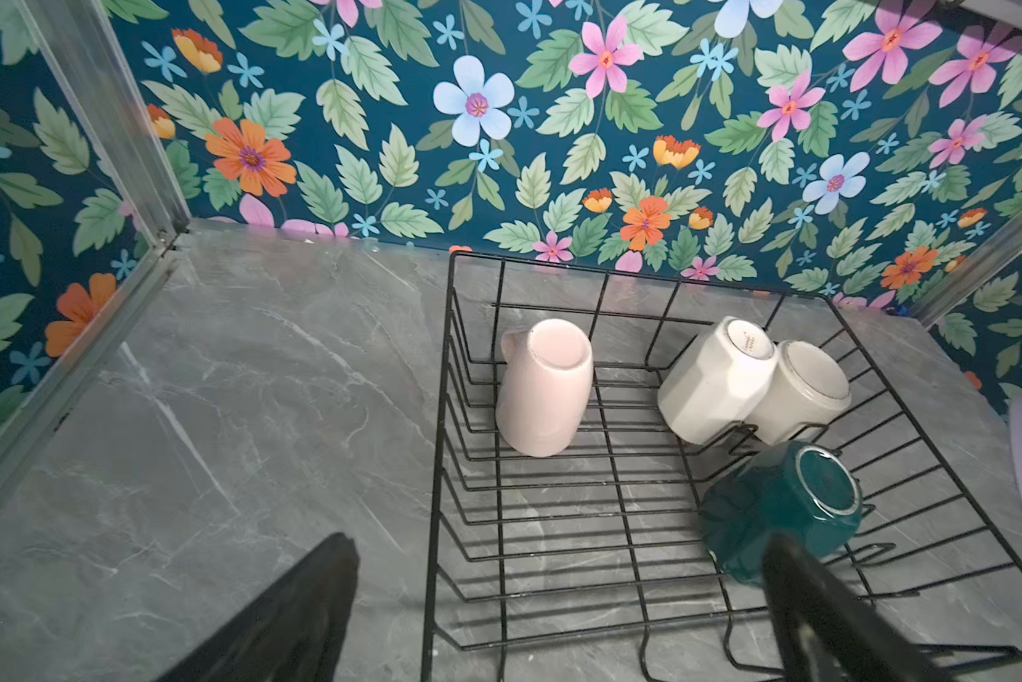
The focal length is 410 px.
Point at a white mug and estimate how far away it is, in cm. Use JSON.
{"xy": [718, 379], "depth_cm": 37.2}
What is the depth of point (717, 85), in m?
0.476
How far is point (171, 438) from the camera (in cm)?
33.3
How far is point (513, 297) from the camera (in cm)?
53.6
